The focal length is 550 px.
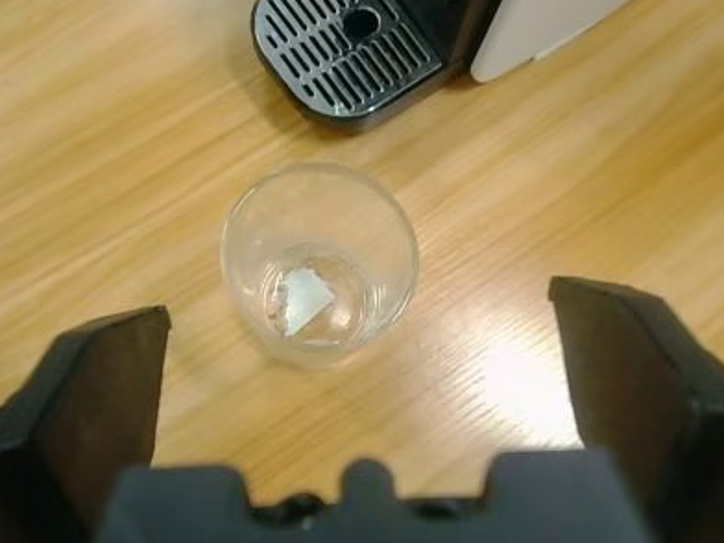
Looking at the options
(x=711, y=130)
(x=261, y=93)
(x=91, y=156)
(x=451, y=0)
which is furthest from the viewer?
(x=711, y=130)

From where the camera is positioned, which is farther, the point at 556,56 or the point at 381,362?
the point at 556,56

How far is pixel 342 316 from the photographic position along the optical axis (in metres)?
0.279

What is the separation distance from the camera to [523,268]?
29.9 centimetres

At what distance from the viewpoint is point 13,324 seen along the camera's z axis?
0.845ft

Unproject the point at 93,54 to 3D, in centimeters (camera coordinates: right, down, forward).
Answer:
(-14.0, -11.1, 30.0)

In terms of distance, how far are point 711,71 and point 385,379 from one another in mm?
271

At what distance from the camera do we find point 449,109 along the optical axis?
0.319m

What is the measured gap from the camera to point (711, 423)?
75 mm

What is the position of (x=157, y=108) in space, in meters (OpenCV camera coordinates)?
(-0.106, -0.084, 0.297)

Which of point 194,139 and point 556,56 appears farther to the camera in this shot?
point 556,56

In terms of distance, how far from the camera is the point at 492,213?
1.001ft

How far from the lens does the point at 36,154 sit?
11.09 inches

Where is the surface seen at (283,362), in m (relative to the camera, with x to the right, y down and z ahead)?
(-0.039, 0.045, 0.269)

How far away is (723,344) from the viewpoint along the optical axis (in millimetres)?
300

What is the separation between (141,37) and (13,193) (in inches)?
4.12

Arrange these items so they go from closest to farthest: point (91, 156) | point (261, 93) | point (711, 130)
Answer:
1. point (91, 156)
2. point (261, 93)
3. point (711, 130)

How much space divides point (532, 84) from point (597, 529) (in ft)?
1.042

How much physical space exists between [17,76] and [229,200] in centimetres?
12.5

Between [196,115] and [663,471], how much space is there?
0.909 ft

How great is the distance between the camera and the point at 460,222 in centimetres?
30.1

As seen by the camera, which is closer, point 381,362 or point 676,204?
point 381,362

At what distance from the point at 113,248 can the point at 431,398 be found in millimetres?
176
